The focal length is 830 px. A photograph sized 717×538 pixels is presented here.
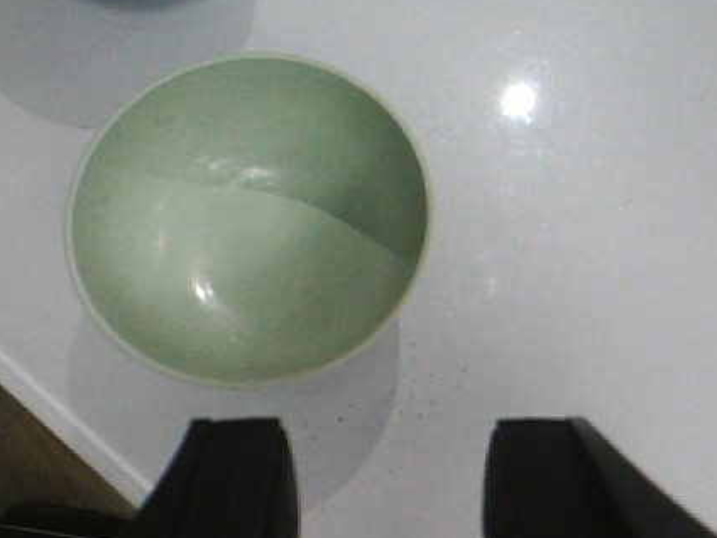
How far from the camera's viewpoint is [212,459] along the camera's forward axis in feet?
0.337

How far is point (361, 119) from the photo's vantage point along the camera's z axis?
12.66 inches

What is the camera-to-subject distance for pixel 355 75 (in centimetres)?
38.9

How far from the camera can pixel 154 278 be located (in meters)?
0.336

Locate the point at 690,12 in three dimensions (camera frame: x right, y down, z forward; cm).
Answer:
(15.9, -12.3, 39.8)

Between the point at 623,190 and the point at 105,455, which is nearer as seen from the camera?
the point at 105,455

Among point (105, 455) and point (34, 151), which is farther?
point (34, 151)

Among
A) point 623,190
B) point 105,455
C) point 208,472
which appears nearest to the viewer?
point 208,472

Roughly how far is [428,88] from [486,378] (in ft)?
0.453

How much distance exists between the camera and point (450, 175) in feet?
1.217

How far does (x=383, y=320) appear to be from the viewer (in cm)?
28.8

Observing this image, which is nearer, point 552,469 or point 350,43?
point 552,469

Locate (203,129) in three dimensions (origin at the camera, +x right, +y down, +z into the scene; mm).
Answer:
(-63, -57, 338)

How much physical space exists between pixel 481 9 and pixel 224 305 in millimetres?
189

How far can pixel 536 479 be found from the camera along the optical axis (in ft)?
0.324

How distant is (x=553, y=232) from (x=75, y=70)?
9.20 inches

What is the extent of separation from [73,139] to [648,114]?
0.263 m

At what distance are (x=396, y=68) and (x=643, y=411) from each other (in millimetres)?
188

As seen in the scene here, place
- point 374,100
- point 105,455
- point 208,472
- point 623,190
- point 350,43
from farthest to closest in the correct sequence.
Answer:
point 350,43 → point 623,190 → point 105,455 → point 374,100 → point 208,472

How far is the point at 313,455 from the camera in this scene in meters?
0.331

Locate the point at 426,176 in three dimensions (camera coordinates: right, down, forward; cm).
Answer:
(2.5, -3.3, 29.7)

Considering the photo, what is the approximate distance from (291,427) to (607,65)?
221mm

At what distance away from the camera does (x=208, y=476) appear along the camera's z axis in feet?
0.326
